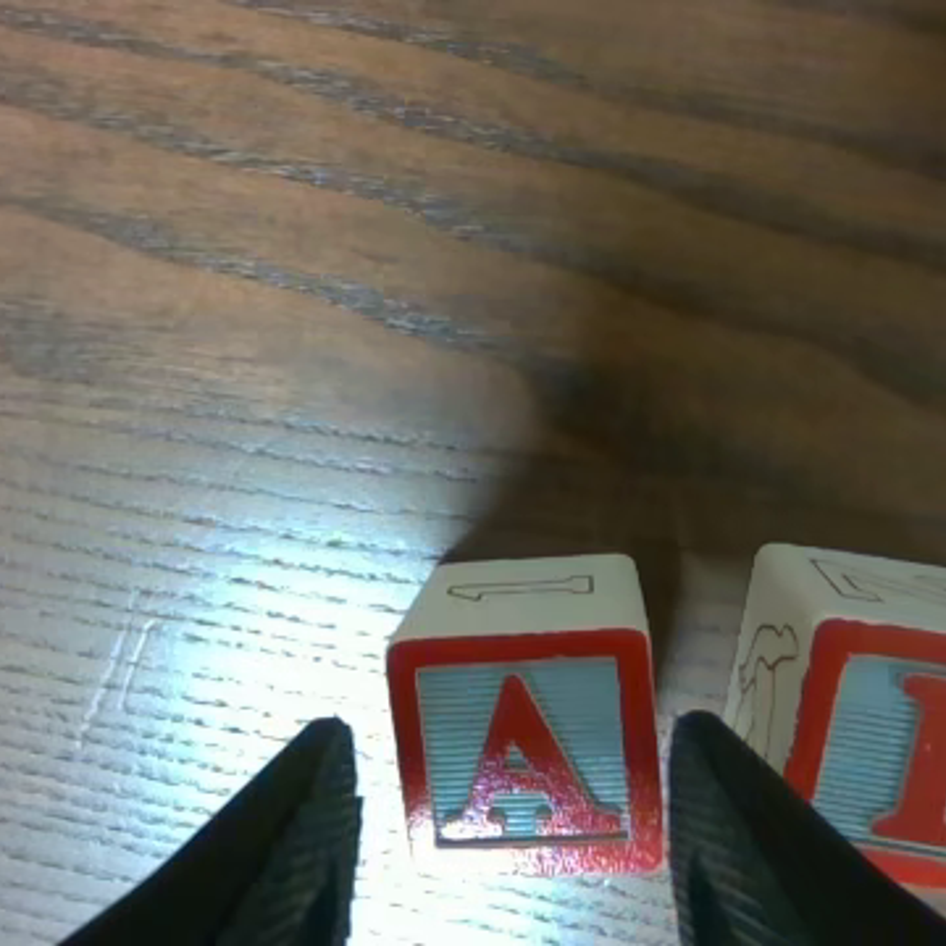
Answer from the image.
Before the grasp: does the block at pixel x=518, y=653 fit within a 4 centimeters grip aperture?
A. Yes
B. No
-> A
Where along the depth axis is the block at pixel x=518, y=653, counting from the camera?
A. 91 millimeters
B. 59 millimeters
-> A
